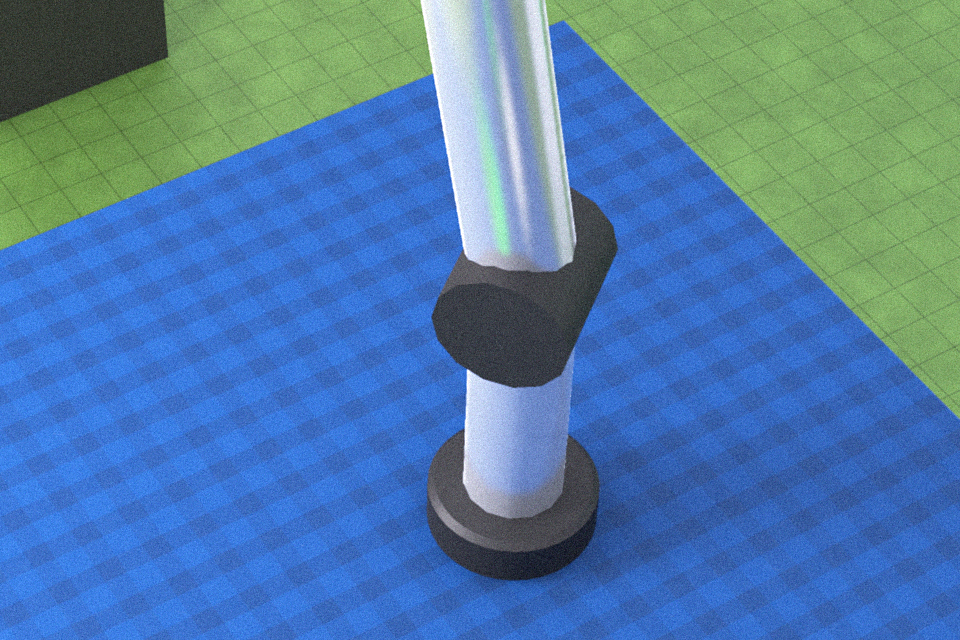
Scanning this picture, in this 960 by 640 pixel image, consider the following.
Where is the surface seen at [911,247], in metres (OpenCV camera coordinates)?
(0.501, -0.084, 2.964)

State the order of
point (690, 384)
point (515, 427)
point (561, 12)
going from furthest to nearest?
point (561, 12), point (690, 384), point (515, 427)

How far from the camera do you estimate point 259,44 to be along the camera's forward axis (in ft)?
10.399

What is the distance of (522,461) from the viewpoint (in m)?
1.418

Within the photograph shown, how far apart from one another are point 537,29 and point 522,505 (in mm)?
336

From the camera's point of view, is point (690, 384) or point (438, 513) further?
point (690, 384)

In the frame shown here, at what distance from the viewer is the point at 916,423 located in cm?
155.8

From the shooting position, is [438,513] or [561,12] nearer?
[438,513]

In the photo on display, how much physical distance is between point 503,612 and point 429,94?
43.6 cm

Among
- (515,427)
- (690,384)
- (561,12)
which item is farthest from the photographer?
(561,12)

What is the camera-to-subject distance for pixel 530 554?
4.749 feet

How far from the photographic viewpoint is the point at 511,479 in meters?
1.429

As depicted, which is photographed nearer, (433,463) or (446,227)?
(433,463)

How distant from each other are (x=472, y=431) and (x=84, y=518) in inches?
9.56

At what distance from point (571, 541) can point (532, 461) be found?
65mm

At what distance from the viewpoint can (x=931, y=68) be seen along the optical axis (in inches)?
125.03

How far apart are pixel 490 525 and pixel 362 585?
8.2cm

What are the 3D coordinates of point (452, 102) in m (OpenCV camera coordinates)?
(-0.013, -0.106, 1.241)

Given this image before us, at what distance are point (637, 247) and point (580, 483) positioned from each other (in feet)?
0.761

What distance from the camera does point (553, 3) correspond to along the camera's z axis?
323.9 cm

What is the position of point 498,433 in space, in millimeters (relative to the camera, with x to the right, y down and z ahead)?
(10, 62, 1404)

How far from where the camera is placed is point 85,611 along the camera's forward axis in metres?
1.446

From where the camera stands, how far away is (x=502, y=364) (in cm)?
134.2
